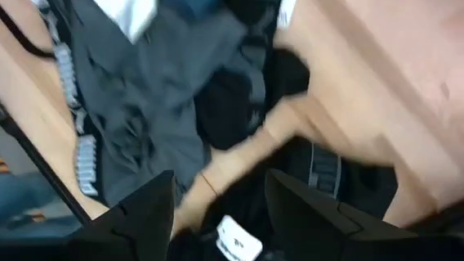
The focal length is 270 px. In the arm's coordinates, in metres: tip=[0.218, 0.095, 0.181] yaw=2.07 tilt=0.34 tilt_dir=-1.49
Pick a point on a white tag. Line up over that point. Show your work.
White tag: at (237, 243)
Where the gripper would land: (259, 129)
Gap right in the image ≈ -0.015 m
Gap up in the image ≈ -0.113 m
Image right, in the arm's axes = (cos(yaw), sin(yaw)) = (cos(2.07), sin(2.07)) = (-0.479, 0.878)
Image up, in the arm's axes = (-sin(yaw), cos(yaw)) = (-0.878, -0.479)
Move = gap right · image right + gap up · image up = -0.015 · (-0.479, 0.878) + (-0.113) · (-0.878, -0.479) = (0.106, 0.041) m
New position = tip + move = (0.218, 0.095) + (0.106, 0.041) = (0.324, 0.136) m
Length of the move = √(0.106² + 0.041²) = 0.114 m
Lined up already (within 0.02 m)? 0.114 ≥ 0.02, so no
